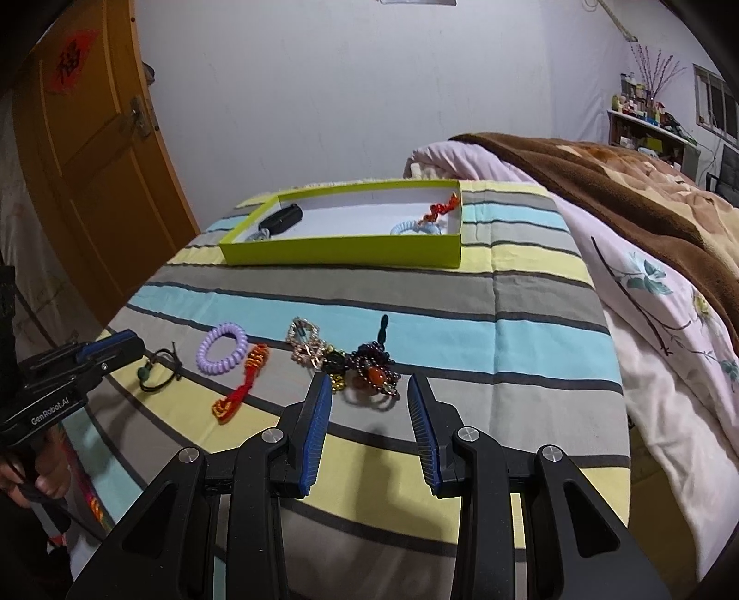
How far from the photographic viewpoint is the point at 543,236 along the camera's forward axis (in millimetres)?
254

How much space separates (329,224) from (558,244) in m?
0.275

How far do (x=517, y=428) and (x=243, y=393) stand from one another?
17.6 cm

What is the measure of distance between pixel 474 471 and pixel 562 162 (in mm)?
655

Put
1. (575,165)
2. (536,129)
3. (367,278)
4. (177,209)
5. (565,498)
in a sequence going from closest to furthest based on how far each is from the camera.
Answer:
(565,498) < (367,278) < (575,165) < (177,209) < (536,129)

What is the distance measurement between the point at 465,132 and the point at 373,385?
149.9 cm

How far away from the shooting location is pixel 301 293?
25.7 cm

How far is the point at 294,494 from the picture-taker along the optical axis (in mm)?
66

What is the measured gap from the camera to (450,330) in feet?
0.637

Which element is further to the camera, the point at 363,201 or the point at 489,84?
the point at 489,84

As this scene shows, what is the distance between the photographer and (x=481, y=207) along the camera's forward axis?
32.3 centimetres

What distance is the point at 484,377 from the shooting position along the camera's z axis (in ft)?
0.531

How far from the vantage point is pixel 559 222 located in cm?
27.5

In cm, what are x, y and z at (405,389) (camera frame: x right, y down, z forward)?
(2.3, 4.9, 16.8)

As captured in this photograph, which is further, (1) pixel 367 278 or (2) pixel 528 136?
(2) pixel 528 136

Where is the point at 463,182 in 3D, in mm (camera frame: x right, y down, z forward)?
(148, -197, 391)

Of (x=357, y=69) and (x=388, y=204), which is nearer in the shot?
(x=388, y=204)

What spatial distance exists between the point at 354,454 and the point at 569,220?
0.432 meters

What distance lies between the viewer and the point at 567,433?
0.119 metres

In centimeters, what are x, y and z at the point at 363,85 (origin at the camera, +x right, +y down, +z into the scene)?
(-1.9, -100.7, 98.2)

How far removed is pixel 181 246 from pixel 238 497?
4.067ft

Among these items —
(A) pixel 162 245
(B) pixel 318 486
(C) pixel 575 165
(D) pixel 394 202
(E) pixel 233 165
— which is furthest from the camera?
(E) pixel 233 165

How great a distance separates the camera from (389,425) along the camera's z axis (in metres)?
0.153
